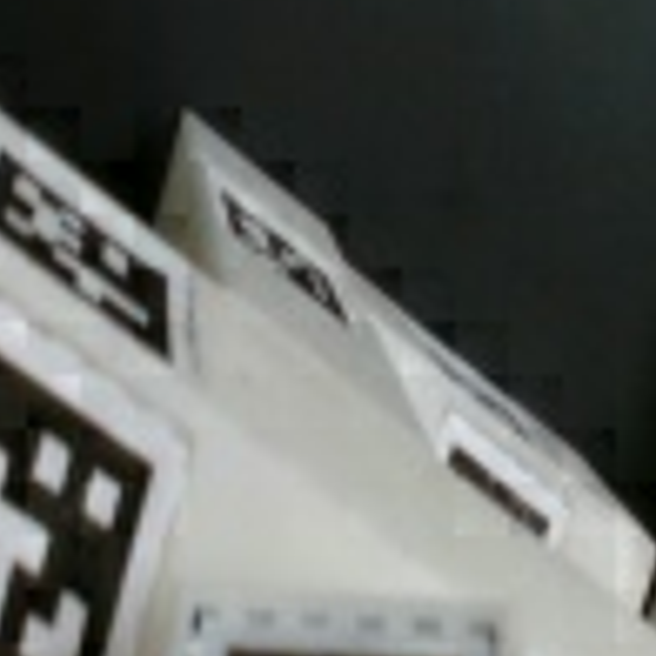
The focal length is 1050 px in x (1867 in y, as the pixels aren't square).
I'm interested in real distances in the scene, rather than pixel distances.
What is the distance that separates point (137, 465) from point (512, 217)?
11.7cm

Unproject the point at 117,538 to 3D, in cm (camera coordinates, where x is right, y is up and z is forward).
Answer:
(-2.1, -1.2, 10.5)

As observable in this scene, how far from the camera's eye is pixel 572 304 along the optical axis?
0.211 metres

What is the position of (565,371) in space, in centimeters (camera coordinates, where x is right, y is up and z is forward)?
(4.7, -0.5, 21.3)

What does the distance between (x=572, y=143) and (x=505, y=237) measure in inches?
0.62

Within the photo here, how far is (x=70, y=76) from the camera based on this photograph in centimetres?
18.7

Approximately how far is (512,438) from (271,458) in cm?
9.1

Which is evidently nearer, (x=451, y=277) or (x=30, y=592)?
(x=30, y=592)

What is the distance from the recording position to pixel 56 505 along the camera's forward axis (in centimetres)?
10.3

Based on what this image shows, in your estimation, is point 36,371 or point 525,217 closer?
point 36,371

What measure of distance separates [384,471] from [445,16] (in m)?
0.093

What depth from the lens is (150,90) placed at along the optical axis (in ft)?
0.622

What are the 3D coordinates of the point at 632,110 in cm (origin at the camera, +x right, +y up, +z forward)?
(5.8, 2.3, 20.7)

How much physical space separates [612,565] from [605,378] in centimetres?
3.1

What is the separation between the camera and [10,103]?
0.185 meters

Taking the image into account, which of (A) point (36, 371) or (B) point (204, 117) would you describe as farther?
(B) point (204, 117)

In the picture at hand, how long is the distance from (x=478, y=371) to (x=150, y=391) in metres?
0.116

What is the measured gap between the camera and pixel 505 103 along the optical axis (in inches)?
7.97

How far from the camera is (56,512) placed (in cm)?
10.3

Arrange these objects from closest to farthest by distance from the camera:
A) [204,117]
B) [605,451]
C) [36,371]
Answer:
[36,371] → [204,117] → [605,451]

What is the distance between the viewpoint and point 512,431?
192 millimetres

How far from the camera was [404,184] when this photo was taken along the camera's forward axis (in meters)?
0.201

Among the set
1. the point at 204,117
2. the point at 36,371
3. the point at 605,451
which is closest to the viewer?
the point at 36,371
